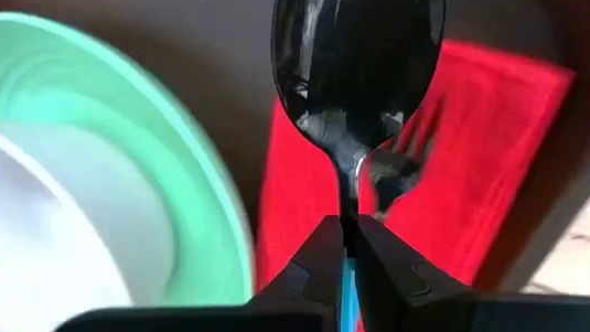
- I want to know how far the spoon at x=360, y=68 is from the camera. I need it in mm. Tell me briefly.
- About 89 mm from the camera.
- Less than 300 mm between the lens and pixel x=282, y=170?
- yes
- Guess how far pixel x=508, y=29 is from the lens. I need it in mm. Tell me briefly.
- 135 mm from the camera.
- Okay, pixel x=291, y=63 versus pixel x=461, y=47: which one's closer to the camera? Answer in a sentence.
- Pixel x=291, y=63 sits closer.
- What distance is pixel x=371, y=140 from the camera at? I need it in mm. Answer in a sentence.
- It's about 96 mm away.
